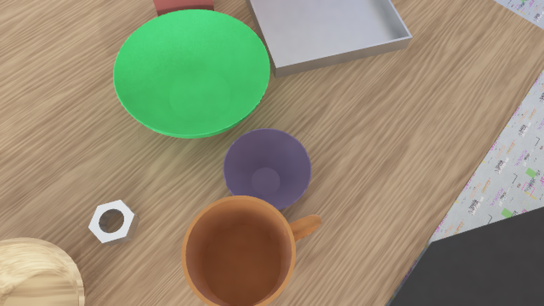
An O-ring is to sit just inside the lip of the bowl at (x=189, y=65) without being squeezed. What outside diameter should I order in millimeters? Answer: 166 millimeters
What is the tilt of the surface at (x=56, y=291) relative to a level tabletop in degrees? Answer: 0 deg
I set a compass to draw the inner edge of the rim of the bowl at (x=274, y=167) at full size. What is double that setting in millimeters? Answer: 87 millimeters
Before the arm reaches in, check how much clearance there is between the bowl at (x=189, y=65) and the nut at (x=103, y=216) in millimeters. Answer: 78 millimeters
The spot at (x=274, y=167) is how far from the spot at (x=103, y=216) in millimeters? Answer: 186 millimeters
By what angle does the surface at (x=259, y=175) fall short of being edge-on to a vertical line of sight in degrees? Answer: 89 deg
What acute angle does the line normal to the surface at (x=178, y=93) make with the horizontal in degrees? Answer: 90 deg
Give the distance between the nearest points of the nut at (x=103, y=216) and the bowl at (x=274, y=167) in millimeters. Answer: 98 millimeters
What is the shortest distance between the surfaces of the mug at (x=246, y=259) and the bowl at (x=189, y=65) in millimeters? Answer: 82 millimeters
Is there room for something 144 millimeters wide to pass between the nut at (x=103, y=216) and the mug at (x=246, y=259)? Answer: no
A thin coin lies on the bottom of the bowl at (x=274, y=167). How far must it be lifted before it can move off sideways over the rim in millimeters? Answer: 43 millimeters
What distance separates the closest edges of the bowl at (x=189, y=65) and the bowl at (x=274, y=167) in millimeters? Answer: 12 millimeters
